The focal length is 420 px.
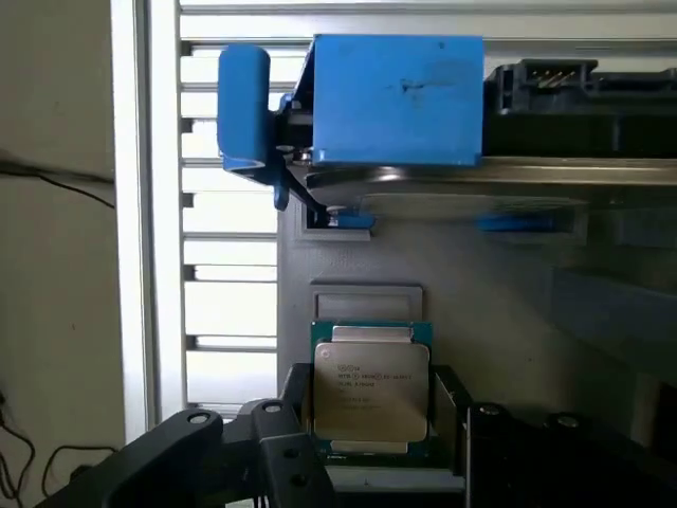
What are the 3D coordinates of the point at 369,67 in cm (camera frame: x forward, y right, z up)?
(6.3, 0.5, 2.9)

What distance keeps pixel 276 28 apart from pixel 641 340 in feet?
0.710

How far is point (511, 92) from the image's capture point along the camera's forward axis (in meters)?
0.068

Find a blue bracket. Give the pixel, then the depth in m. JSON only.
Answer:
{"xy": [398, 101], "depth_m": 0.062}

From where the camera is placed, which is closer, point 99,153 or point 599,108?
point 599,108

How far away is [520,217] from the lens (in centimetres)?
19.3

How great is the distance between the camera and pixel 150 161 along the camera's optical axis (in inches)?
8.93

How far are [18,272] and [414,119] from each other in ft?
4.364

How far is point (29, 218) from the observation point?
1.067 metres

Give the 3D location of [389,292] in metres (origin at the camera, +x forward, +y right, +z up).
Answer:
(0.209, 0.026, -0.017)

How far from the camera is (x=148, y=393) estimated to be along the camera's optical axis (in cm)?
23.4

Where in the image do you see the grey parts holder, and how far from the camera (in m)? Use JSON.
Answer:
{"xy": [497, 307], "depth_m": 0.218}

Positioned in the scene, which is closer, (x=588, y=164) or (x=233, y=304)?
(x=588, y=164)

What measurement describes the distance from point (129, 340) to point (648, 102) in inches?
9.61

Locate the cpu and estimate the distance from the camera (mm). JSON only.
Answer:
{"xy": [369, 389], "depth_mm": 141}

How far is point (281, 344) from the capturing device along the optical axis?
0.732 ft

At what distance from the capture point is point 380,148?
0.062 m

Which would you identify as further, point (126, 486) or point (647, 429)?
point (647, 429)

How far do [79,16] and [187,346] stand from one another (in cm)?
115.9

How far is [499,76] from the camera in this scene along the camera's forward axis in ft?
0.223
